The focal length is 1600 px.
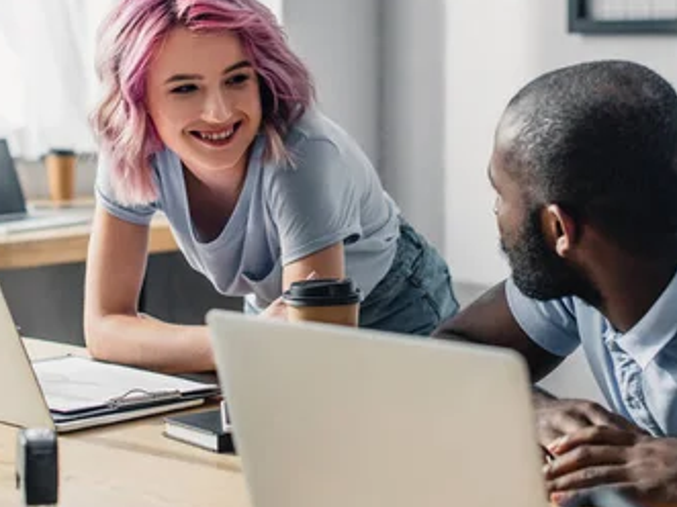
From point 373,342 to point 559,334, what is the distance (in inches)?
32.3

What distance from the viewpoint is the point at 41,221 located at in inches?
132

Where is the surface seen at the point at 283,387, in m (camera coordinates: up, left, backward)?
(-0.10, 0.04, -1.24)

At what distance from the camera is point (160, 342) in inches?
86.9

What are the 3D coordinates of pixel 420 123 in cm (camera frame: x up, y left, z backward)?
(33, -21, -400)

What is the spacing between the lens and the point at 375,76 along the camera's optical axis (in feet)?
13.4

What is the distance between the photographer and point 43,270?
12.9 feet

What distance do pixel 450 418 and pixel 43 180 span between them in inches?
118

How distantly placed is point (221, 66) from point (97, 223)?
0.34 metres

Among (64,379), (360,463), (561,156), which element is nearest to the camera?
(360,463)

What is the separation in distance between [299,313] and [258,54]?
63 cm

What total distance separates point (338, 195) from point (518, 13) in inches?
65.5

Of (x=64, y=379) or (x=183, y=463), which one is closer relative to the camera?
(x=183, y=463)

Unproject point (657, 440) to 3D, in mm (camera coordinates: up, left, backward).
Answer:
(-173, -296, -1480)

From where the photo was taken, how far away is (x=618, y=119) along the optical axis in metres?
1.61

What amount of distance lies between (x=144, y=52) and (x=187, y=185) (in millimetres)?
229

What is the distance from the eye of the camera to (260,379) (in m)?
1.26

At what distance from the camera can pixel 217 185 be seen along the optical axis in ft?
7.55

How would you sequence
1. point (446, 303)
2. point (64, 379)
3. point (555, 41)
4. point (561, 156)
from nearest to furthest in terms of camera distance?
1. point (561, 156)
2. point (64, 379)
3. point (446, 303)
4. point (555, 41)

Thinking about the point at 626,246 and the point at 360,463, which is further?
the point at 626,246

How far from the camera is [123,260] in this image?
237 cm

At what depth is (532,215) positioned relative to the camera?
1.64 metres
